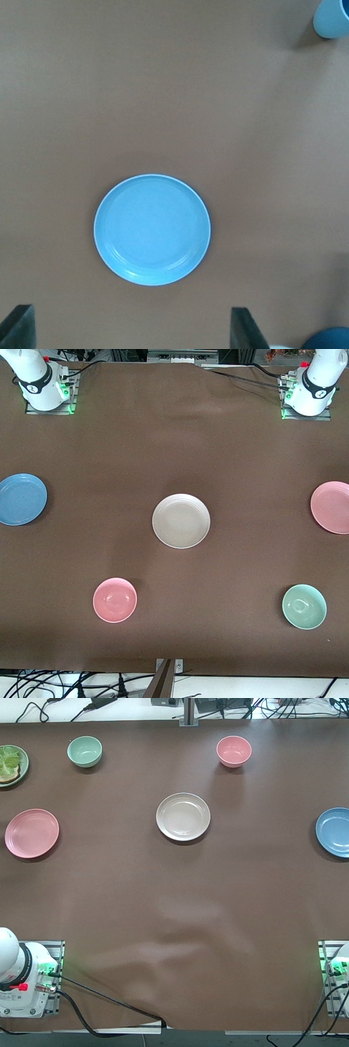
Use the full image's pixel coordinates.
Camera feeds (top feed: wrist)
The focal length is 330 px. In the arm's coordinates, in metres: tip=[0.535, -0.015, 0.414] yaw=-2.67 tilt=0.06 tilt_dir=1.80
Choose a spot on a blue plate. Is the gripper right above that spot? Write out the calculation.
Blue plate: at (152, 230)
Spot straight below the gripper: (152, 188)
Offset right in the picture ≈ 0.000 m
Offset up in the picture ≈ -0.075 m
Picture right, in the arm's axes = (cos(yaw), sin(yaw)) = (cos(-2.67), sin(-2.67)) = (-0.891, -0.454)
Picture up, in the arm's axes = (-sin(yaw), cos(yaw)) = (0.454, -0.891)
Move = offset right × picture right + offset up × picture up = 0.000 × (-0.891, -0.454) + (-0.075) × (0.454, -0.891) = (-0.034, 0.067) m
New position = tip + move = (0.535, -0.015) + (-0.034, 0.067) = (0.501, 0.052) m
Length of the move = √((-0.034)² + 0.067²) = 0.075 m
Lined up (within 0.02 m)? 0.075 ≥ 0.02, so no
